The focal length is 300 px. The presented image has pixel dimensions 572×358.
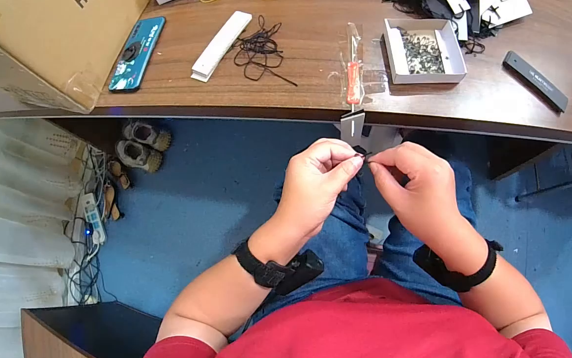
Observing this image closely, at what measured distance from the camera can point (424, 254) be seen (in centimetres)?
35.2

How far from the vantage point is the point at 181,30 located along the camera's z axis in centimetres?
47.1

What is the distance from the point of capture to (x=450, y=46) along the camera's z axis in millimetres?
362

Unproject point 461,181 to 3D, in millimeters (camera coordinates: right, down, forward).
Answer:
(320, 10, 489)

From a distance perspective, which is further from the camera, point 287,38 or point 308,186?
point 287,38

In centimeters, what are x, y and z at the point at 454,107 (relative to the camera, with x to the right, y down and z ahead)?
(23.5, -9.5, 36.7)

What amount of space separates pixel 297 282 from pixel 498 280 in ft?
0.826

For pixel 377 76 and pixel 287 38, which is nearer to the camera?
pixel 377 76

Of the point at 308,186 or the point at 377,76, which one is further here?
the point at 377,76

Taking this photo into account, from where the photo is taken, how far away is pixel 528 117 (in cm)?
34.8

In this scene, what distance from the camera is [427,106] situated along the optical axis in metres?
0.373

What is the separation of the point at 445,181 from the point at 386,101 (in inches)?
6.20

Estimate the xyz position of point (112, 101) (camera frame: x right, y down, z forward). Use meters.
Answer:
(-0.307, -0.129, 0.459)

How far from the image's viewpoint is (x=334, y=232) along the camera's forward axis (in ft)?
1.722

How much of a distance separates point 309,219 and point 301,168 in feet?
0.176

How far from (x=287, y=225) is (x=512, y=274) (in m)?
0.279

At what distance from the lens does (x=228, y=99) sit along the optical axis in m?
0.418

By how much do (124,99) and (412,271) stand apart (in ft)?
1.870

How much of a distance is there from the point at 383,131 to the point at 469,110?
59.2cm

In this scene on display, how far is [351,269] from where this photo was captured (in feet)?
1.679

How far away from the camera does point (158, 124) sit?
1.226m
